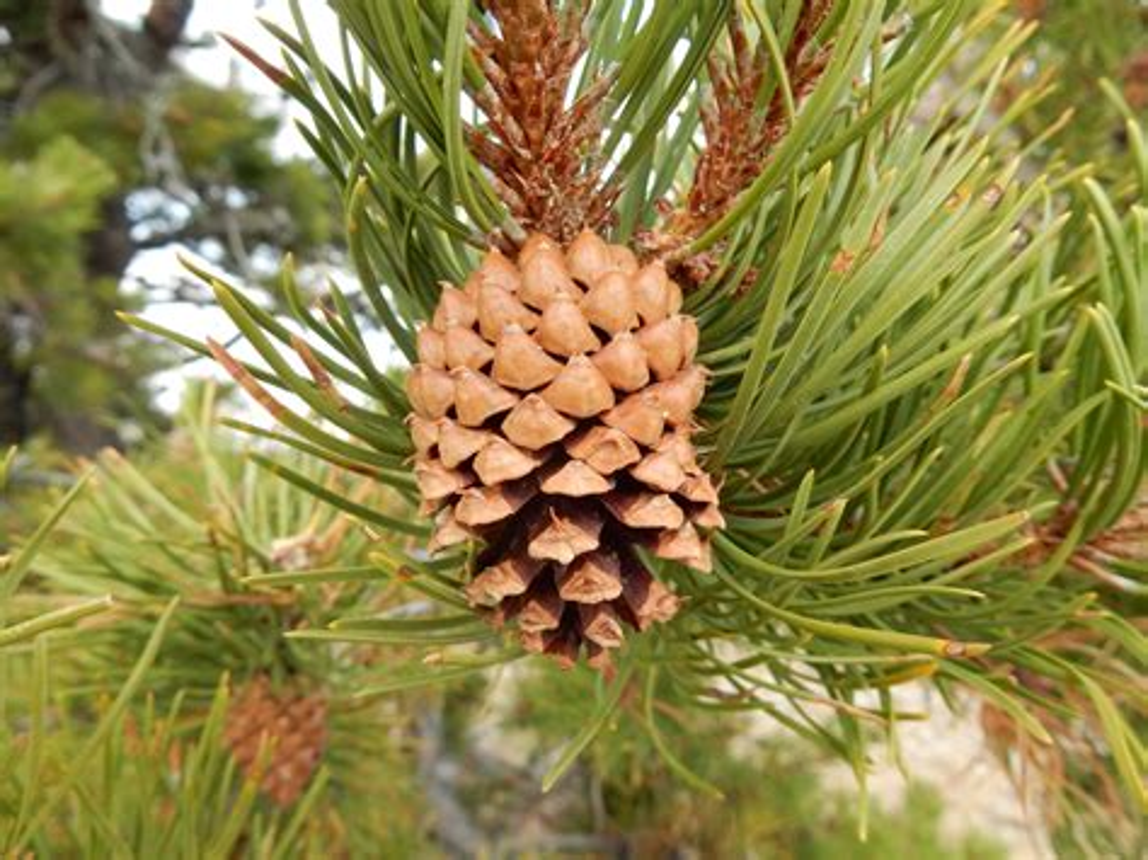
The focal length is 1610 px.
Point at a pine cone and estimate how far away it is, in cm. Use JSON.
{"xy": [563, 439], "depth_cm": 19.7}
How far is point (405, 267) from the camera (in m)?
0.22
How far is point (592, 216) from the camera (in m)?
0.21
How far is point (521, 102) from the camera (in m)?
0.20
